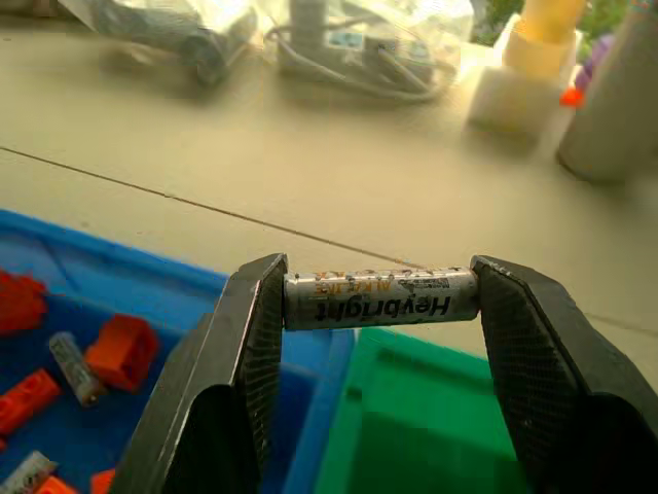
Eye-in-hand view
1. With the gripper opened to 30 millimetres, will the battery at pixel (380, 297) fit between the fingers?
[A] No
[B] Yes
B
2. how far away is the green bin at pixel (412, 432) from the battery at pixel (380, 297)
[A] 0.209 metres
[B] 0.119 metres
B
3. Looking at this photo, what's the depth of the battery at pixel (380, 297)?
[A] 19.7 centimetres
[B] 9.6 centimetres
B
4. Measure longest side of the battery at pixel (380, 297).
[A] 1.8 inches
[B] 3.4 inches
A
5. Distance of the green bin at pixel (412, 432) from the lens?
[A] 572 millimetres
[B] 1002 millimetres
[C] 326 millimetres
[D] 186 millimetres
D
